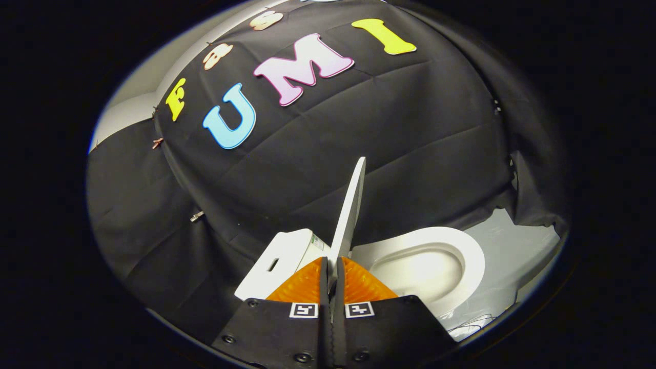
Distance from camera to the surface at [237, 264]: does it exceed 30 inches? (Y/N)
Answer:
Y.
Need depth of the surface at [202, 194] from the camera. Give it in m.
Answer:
0.884 meters.
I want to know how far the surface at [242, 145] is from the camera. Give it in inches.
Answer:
27.6 inches.
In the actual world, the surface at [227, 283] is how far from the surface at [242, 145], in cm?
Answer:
106.3 centimeters.
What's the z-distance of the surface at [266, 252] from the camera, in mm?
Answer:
541 millimeters.
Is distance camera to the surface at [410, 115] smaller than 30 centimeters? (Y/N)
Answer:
N.
